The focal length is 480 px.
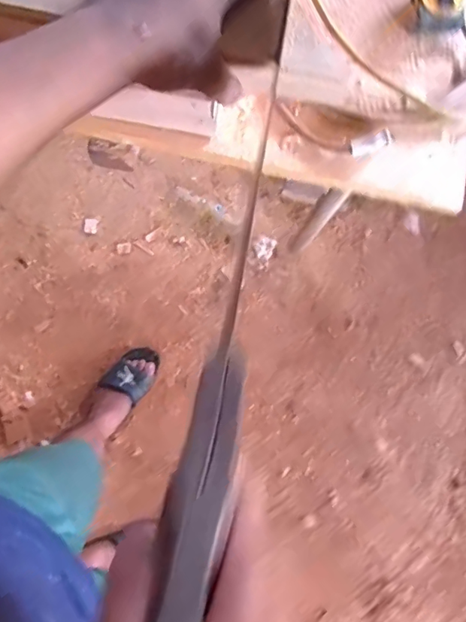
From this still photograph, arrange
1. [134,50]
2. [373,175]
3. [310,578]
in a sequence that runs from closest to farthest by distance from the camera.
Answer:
[134,50] → [373,175] → [310,578]

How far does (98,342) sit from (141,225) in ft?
1.195

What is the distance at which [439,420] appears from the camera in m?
1.394

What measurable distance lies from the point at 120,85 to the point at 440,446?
4.450 ft

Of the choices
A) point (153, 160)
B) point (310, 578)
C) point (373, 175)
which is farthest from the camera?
point (153, 160)

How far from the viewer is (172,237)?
1409 mm

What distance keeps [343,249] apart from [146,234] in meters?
0.590

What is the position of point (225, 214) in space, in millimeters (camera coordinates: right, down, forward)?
(-24, -285, 1404)

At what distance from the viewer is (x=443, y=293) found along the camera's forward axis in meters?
1.450

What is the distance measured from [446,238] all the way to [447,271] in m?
0.100

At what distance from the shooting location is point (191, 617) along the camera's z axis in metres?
0.204

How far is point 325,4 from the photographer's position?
0.581m

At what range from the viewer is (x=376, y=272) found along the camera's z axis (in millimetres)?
1454

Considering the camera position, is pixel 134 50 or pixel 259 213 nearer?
pixel 134 50

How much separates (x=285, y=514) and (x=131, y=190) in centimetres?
101.4

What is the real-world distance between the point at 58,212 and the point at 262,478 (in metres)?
0.968

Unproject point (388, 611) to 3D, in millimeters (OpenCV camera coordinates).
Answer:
(405, 783, 1325)

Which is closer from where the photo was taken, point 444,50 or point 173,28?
point 173,28

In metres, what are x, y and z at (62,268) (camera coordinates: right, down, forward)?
(-0.496, -0.125, 1.376)

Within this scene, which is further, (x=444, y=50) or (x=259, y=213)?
(x=259, y=213)

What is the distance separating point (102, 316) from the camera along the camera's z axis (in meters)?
1.373

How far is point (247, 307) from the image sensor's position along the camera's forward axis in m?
1.411

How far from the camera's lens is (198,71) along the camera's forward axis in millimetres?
347
